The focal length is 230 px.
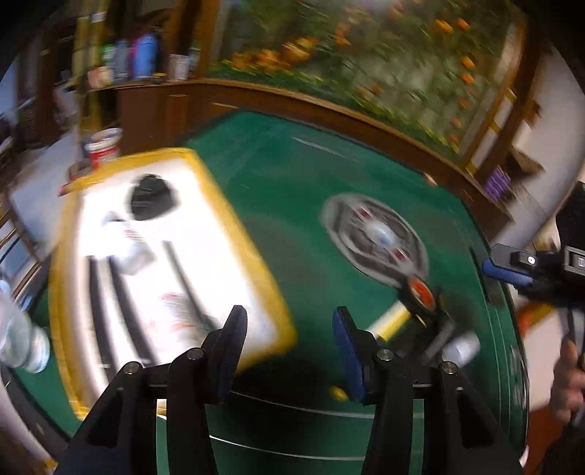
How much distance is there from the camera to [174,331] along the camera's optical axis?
145 mm

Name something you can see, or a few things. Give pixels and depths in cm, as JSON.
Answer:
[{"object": "green desk", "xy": [293, 175], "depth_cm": 38.3}]

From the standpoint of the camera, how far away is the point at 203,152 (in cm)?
37.2

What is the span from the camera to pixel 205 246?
9.11 inches

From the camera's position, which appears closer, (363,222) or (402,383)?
(402,383)

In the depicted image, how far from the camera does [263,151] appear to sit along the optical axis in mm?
420

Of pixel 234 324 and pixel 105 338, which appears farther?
pixel 105 338

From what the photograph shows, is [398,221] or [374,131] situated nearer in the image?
[398,221]

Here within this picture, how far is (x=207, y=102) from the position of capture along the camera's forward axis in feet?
3.602

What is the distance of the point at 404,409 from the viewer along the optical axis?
0.153 ft

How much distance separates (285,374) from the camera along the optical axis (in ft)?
0.578

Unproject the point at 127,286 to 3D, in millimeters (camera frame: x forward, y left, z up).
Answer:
(175, 157, -33)

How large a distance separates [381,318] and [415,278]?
8.3cm

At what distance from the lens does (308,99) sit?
1.031m

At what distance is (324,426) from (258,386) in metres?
0.070

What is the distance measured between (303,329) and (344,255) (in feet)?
0.393

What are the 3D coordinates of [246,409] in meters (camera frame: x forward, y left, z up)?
(0.148, 0.034, -0.128)

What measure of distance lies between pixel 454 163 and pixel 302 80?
3.596ft
